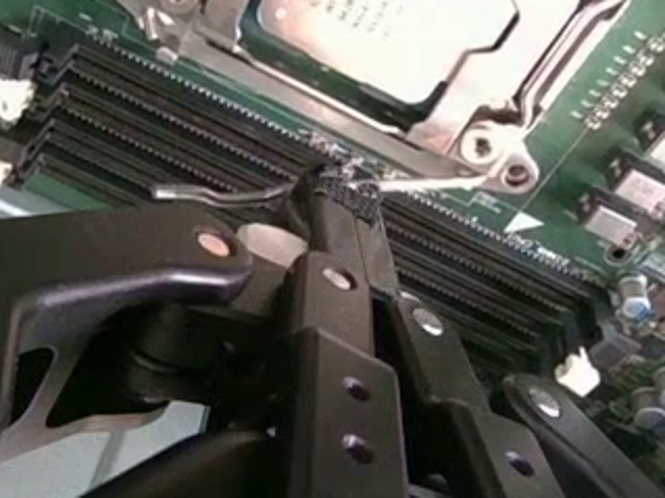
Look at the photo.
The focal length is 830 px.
Question: Which of the two, point (82, 84) or point (363, 440), is further from the camera?
Answer: point (82, 84)

Question: Quick sanity check: point (30, 9) more than 9 centimeters out from the camera?
Answer: yes

Question: Point (278, 192) is how far from the camera?
Answer: 17.2 centimeters

Question: Is point (609, 211) or is point (317, 251) the farther one from the camera?
Answer: point (609, 211)

